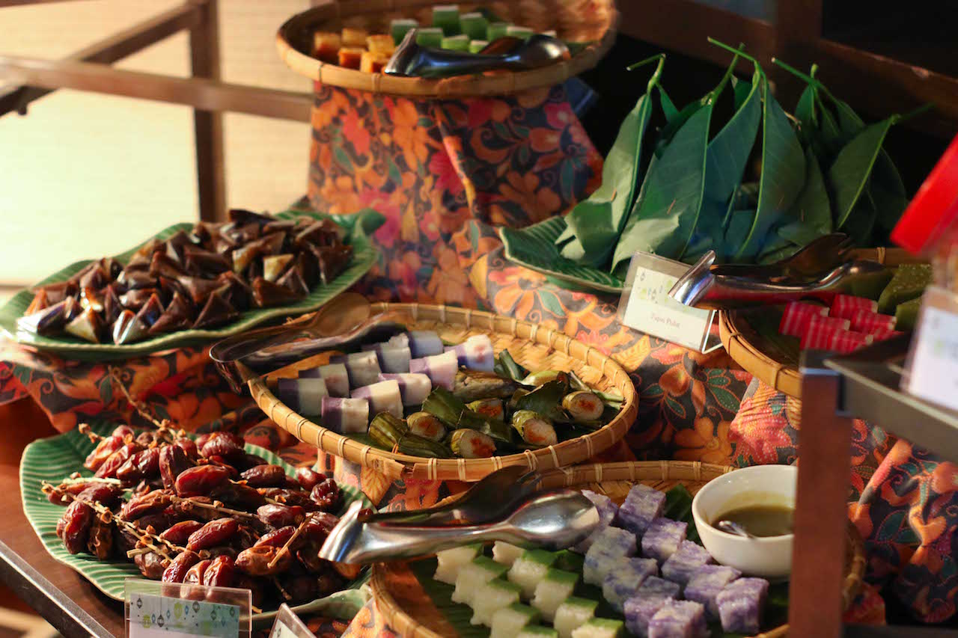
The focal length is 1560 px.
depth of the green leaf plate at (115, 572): 142 centimeters
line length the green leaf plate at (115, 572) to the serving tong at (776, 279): 65 centimeters
